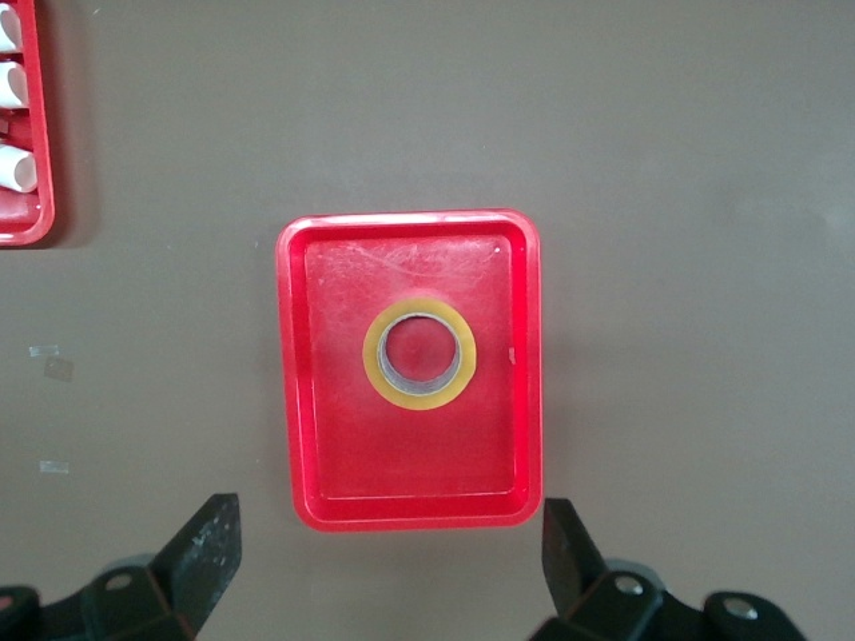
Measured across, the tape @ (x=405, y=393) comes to 11.1 cm.
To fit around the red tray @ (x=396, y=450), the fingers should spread 26.5 cm.
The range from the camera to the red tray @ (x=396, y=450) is 57.2 cm.
